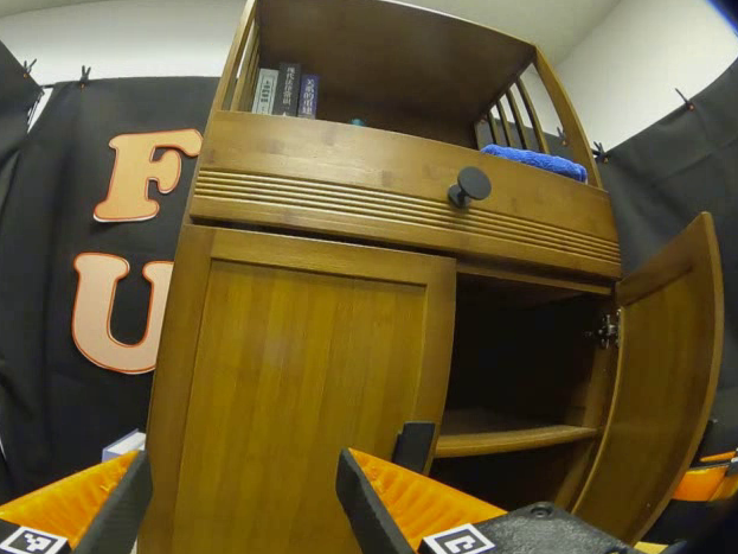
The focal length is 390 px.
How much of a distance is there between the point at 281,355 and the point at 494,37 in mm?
808

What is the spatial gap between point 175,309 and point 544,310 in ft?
1.903

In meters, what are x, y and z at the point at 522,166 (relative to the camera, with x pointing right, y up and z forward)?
(0.210, 0.153, 0.449)

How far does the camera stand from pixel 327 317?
334mm

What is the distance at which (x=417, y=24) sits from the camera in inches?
24.25

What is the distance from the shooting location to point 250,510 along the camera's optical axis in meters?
0.288

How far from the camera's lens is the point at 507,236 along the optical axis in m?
0.407

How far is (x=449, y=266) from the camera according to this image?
37.8cm

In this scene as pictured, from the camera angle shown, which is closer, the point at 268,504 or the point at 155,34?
the point at 268,504

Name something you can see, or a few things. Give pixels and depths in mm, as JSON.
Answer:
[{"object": "dark vertical handle", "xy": [415, 444], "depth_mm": 323}, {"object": "blue cloth", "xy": [537, 160], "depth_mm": 480}, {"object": "wooden shoe cabinet", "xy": [322, 192], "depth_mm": 359}, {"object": "round dark knob", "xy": [470, 185], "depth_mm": 364}]

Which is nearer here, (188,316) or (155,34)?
(188,316)

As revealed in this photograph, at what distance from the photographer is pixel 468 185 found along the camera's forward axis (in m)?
0.364

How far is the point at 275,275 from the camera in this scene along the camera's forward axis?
32.4 centimetres

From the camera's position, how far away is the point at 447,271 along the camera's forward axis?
0.377 meters

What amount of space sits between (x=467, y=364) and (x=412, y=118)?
65.7 centimetres

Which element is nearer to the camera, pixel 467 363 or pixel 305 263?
pixel 305 263

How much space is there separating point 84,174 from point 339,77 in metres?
0.740

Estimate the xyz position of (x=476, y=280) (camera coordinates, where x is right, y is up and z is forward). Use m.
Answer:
(0.128, -0.005, 0.435)
